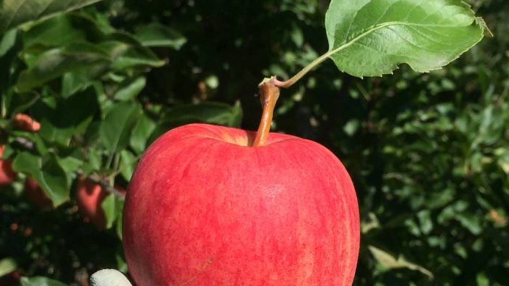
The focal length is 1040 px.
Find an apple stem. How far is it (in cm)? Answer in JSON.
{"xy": [274, 94], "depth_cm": 33.9}
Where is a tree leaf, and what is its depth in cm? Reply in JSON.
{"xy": [397, 28], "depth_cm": 32.2}
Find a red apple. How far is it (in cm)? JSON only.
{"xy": [242, 247], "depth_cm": 32.4}
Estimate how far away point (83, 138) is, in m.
0.430
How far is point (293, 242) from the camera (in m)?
0.327
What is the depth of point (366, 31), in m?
0.328
